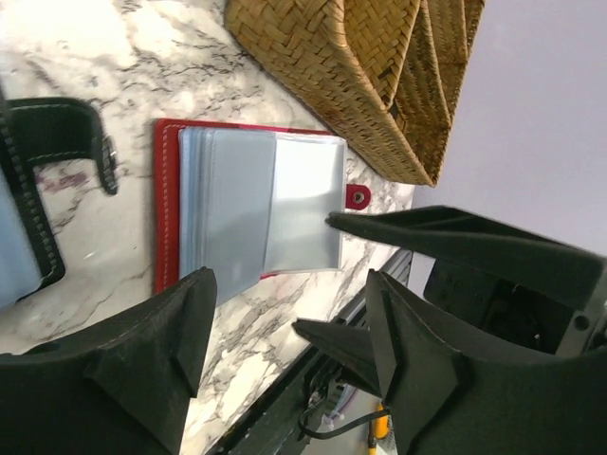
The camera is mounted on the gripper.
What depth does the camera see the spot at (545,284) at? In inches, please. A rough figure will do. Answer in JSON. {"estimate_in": 6}
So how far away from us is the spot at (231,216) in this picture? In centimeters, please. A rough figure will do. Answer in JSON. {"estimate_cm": 20}
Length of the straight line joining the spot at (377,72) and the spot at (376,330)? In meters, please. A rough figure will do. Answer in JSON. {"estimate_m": 0.18}
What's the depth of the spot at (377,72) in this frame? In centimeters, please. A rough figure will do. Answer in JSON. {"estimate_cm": 24}
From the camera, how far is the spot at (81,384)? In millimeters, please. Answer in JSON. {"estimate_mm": 61}
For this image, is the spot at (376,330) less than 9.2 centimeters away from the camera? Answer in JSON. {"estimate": false}
